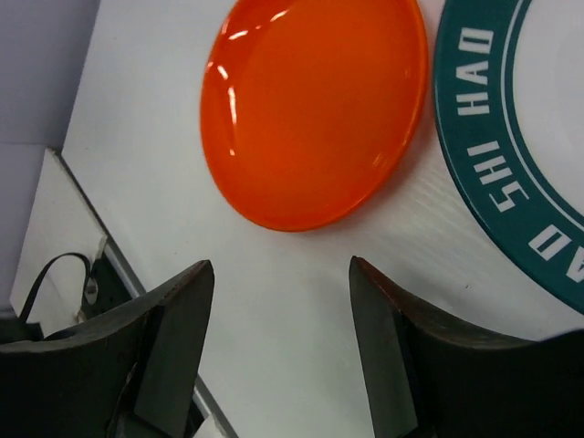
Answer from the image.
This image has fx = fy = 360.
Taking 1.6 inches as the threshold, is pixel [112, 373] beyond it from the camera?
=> Yep.
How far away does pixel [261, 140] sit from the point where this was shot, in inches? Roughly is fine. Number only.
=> 9
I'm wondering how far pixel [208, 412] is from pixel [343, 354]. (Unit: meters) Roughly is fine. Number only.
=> 0.13
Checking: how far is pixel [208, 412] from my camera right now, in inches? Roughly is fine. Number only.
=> 10
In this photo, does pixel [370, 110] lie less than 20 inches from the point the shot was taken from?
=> Yep.
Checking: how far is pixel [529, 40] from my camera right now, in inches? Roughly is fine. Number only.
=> 5
